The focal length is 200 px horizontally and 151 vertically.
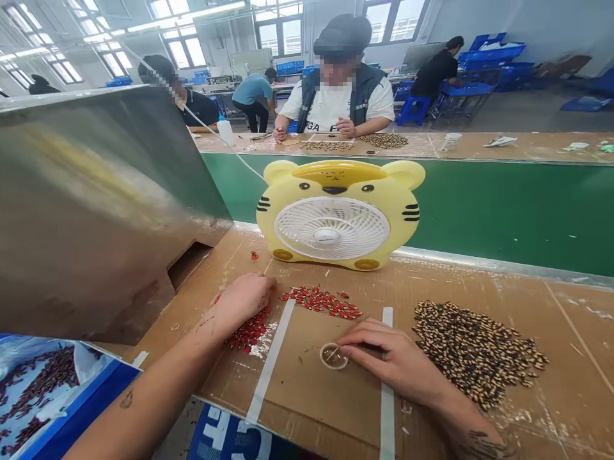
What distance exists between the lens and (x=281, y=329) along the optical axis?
348 mm

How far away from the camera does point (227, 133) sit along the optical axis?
992 mm

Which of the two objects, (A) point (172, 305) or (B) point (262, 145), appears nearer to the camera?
(A) point (172, 305)

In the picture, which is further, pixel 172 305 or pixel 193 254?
pixel 193 254

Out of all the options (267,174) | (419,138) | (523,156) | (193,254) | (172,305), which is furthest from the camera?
(419,138)

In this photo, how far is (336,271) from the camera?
448 millimetres

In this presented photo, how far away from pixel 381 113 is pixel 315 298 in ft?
4.205

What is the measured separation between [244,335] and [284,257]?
0.637 feet

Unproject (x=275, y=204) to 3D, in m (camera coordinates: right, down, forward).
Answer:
(-0.051, -0.053, 0.309)

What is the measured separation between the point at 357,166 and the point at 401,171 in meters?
0.055

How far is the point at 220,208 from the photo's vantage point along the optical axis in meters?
0.466

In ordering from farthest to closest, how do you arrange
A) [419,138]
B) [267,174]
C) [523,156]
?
[419,138] → [523,156] → [267,174]

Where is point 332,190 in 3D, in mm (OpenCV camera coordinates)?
(32, -71, 279)

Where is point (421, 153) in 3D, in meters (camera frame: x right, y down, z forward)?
(0.466, -0.421, 0.923)

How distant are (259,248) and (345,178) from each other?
1.038 ft

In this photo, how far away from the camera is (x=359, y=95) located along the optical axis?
1042mm

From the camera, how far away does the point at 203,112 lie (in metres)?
1.328

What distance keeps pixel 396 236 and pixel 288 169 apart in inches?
8.52

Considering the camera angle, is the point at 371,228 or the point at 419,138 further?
the point at 419,138

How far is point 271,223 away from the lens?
1.134 ft

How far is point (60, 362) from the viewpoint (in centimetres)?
44.0

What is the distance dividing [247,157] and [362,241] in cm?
98.3

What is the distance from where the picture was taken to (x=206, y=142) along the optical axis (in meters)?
1.133
